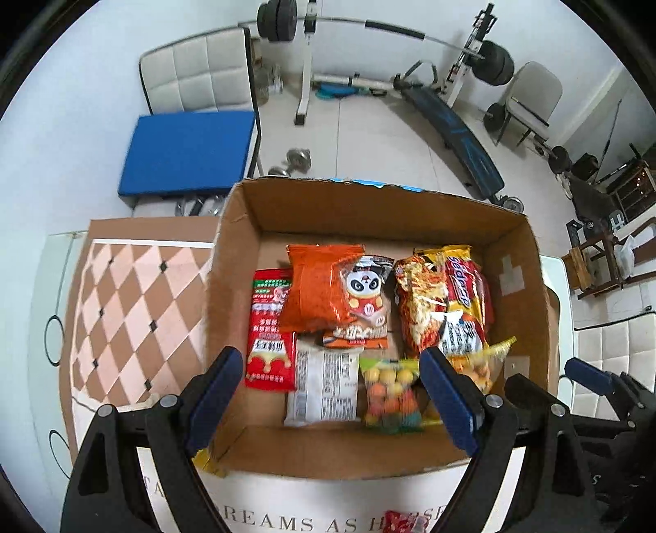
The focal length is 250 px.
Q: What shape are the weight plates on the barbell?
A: Round discs
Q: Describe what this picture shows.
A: A wide-angle view looks down past black gripper jaws at an open cardboard box of colourful snack packets on a table, with chairs and weightlifting equipment on the tiled floor behind it.
Q: distance from camera to the surface at x=338, y=103?
A: 1.46m
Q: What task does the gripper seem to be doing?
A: It seems to be picking or packing snack packets in an open box.
